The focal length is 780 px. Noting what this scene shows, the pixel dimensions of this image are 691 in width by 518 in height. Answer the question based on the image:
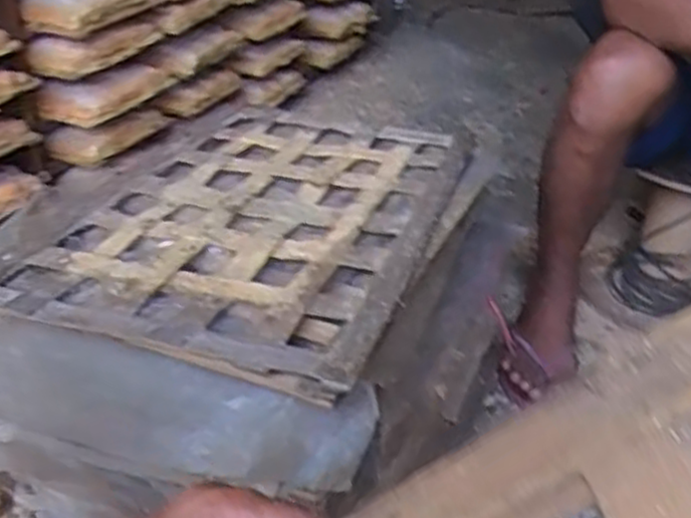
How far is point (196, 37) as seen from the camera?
4.497ft

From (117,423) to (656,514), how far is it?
478mm

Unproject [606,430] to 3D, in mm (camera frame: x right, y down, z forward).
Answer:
(68, 45, 206)

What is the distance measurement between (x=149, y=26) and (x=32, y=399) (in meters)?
0.839

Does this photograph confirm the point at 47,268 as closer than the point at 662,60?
Yes

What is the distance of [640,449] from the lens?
0.661 feet

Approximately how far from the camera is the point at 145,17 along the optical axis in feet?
4.175

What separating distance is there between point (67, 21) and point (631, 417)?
3.777ft

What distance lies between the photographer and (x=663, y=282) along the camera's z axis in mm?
1218

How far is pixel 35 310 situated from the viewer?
0.576 m

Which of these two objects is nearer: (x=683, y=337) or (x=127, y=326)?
(x=683, y=337)

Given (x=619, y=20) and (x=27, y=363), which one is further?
(x=619, y=20)

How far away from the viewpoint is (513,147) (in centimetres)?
171.5

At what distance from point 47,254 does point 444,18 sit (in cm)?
189.6

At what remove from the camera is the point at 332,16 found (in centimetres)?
177.1

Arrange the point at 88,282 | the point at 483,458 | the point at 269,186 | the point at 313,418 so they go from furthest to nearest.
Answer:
the point at 269,186 > the point at 88,282 > the point at 313,418 > the point at 483,458

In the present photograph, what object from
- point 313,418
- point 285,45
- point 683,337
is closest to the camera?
point 683,337

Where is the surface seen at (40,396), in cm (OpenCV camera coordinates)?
(-24.1, 10.8, 60.6)

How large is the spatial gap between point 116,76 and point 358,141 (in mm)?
525

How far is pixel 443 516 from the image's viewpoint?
23.6 centimetres

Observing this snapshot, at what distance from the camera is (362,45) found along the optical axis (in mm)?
1909

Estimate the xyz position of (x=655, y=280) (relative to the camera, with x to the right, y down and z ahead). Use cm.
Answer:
(47.7, 3.3, 122.1)

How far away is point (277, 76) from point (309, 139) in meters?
0.798
